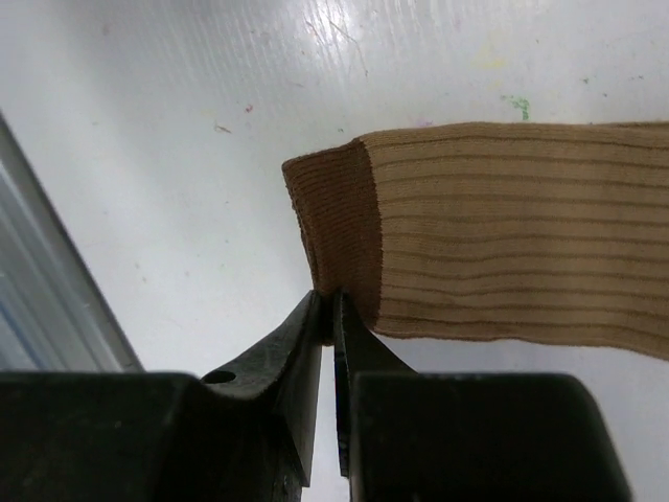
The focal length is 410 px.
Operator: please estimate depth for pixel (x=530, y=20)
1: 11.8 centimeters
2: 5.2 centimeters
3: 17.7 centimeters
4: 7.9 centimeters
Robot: 1
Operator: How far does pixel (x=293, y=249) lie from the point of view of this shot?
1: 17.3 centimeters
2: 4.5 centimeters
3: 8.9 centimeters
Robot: 1
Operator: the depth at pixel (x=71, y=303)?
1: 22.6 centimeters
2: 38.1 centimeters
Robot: 1
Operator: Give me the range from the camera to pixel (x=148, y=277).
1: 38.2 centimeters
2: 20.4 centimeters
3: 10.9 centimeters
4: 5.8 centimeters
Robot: 2
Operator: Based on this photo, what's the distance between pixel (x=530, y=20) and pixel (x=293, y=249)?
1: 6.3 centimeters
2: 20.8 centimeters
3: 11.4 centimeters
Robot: 3
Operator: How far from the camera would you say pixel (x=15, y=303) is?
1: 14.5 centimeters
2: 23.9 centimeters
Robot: 2
